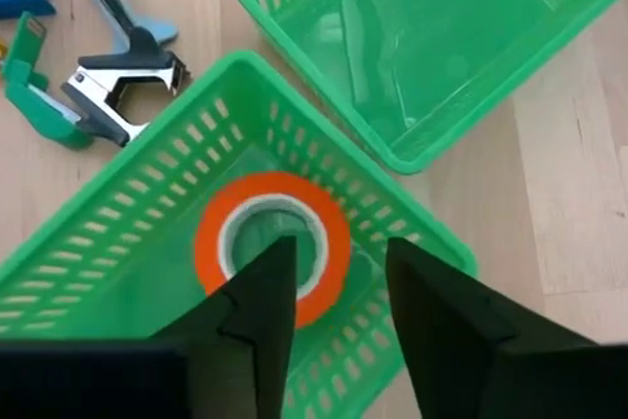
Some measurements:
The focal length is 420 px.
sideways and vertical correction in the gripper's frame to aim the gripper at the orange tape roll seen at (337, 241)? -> right by 0.001 metres, then down by 0.023 metres
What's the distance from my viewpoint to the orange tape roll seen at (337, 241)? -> 0.165 metres
